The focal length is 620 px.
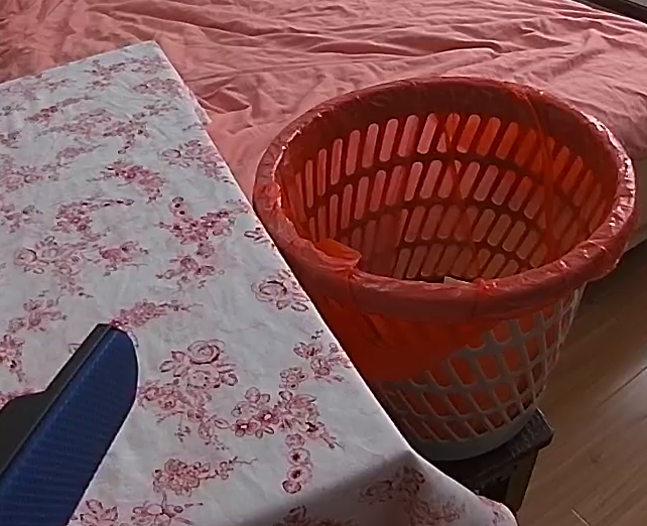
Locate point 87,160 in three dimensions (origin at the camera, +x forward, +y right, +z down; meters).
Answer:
(0.487, -0.198, -0.078)

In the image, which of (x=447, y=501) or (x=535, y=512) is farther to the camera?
(x=535, y=512)

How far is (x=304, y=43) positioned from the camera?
1.34 m

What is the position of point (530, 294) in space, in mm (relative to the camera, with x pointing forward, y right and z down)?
(350, 120, 21)

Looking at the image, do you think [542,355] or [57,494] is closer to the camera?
[57,494]

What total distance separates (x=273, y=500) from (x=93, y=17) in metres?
1.72

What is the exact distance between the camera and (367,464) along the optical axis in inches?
10.49

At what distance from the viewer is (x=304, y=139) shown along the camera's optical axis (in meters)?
0.52

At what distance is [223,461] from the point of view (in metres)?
0.27

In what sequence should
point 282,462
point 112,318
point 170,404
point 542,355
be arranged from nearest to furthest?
point 282,462
point 170,404
point 112,318
point 542,355

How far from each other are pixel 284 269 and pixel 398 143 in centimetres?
25.8

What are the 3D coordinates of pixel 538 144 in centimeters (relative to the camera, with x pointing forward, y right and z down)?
(52.9, 19.3, -10.4)

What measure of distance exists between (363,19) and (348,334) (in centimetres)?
120.7

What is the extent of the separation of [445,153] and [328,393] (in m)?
0.35

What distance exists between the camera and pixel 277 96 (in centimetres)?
111.9

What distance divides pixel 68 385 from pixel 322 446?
19.2 cm

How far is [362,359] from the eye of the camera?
414mm

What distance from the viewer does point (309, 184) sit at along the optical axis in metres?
0.54

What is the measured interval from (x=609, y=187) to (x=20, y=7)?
77.09 inches

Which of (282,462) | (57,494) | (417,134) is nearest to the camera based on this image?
(57,494)

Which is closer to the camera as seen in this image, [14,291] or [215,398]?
[215,398]

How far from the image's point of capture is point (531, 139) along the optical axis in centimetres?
53.5

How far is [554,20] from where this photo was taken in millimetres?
1272
